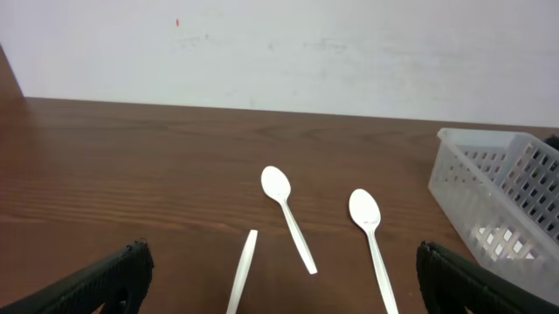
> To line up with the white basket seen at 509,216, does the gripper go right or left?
right
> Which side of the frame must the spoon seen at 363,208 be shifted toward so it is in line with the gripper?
left
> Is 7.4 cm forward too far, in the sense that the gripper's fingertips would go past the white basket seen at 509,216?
nope
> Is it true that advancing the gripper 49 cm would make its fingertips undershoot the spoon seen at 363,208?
nope
